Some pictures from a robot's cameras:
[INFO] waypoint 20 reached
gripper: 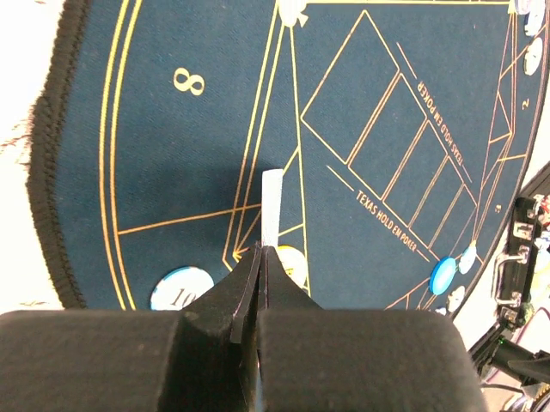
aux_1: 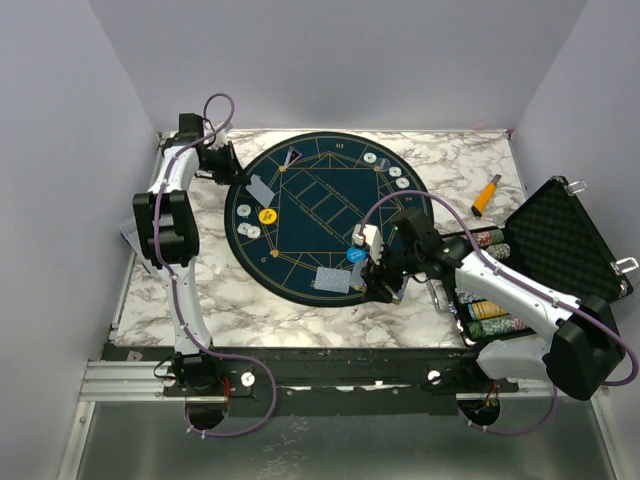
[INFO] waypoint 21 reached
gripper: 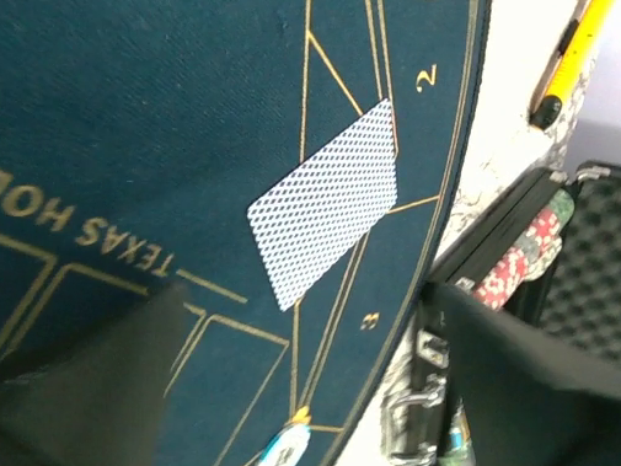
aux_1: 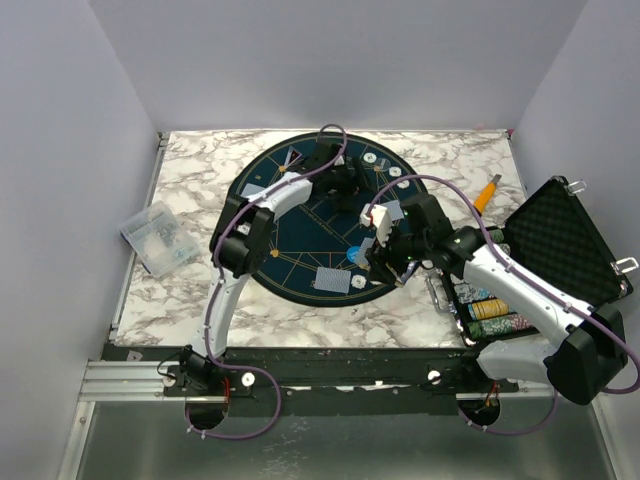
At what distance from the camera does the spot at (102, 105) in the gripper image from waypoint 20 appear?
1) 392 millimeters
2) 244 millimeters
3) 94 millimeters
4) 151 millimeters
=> 4
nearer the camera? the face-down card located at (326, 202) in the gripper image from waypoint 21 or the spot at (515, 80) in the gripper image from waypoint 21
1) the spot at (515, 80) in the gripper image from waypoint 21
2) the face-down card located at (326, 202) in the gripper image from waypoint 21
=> 2
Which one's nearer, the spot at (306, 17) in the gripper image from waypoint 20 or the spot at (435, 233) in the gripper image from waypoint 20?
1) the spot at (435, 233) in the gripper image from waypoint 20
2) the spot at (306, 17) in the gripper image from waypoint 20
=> 2
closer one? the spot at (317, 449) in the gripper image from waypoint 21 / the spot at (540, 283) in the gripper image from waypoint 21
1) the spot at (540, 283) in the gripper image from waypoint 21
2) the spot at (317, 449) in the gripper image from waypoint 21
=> 2
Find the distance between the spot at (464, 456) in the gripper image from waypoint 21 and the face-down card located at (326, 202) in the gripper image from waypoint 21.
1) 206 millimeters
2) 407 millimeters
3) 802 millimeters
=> 2
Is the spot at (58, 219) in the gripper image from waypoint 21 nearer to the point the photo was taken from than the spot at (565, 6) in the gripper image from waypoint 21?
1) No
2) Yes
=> 2
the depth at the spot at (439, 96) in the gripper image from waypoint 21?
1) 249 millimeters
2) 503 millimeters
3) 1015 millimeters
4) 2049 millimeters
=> 1
